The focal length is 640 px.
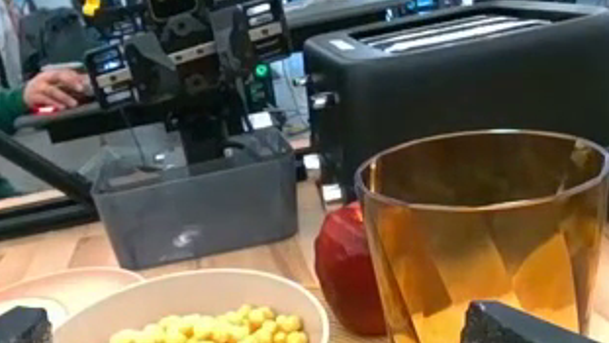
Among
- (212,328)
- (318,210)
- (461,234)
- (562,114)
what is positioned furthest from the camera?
(318,210)

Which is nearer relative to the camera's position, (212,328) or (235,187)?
(212,328)

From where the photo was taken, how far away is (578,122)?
529mm

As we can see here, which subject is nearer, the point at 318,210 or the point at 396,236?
the point at 396,236

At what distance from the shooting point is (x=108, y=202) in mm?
548

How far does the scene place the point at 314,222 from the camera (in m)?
0.629

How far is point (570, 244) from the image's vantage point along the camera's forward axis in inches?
9.11

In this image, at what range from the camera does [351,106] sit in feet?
1.667

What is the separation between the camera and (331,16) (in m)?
1.188

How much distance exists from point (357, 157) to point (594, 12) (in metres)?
0.210

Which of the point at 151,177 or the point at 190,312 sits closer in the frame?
the point at 190,312

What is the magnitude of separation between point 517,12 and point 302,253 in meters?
0.298

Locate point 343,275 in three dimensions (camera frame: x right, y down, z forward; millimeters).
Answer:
(24, 67, 411)

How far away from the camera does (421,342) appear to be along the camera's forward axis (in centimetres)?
24.8

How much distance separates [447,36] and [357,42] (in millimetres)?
80

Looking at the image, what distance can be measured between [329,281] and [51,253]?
36.5 centimetres

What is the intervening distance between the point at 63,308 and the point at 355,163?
0.861ft

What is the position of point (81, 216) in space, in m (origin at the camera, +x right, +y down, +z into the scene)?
(-0.264, 0.053, 0.721)

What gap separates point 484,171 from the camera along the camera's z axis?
0.968 feet

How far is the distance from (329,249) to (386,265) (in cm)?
16.6

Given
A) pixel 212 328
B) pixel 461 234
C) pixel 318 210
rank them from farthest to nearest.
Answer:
pixel 318 210, pixel 212 328, pixel 461 234

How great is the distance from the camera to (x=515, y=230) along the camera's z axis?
224 mm

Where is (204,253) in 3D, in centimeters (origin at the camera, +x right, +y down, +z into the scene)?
(-9.4, 7.7, 58.4)
